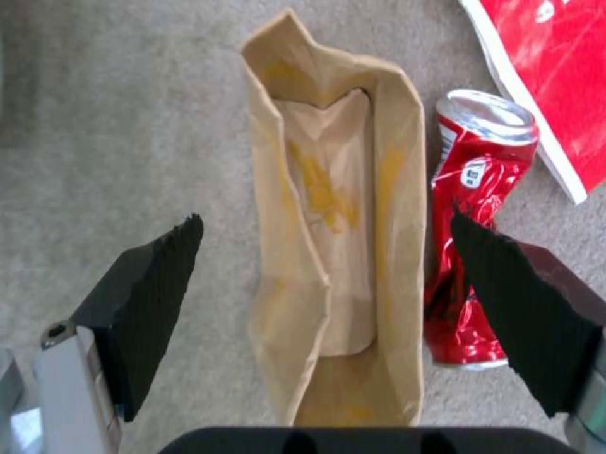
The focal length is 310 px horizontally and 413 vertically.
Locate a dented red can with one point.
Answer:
[448,252]

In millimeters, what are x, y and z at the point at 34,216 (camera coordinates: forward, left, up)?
(239, 212, 7)

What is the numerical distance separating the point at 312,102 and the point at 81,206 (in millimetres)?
187

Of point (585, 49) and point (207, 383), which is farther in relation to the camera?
point (207, 383)

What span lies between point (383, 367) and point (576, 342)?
13.4 centimetres

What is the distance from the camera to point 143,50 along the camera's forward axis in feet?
0.70

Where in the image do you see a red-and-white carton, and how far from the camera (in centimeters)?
(548, 69), 18.0 centimeters

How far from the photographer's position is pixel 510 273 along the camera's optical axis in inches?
3.64

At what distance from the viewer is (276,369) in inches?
7.51

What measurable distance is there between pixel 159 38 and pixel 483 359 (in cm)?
25.8

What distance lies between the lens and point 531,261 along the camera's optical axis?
8.7 cm

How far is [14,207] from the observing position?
0.24 m

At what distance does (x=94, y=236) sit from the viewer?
237 millimetres

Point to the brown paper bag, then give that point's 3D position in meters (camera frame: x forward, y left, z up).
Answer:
(334, 252), at (0.220, -0.021, -0.013)

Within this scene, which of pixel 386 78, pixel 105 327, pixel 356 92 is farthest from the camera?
pixel 356 92

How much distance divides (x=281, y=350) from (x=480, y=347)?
0.12 meters

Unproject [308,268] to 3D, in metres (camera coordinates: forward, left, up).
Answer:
(0.179, -0.003, -0.018)

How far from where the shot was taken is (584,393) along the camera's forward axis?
71 mm

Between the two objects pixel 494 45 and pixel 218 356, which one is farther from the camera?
pixel 218 356

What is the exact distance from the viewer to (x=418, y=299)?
0.16 meters
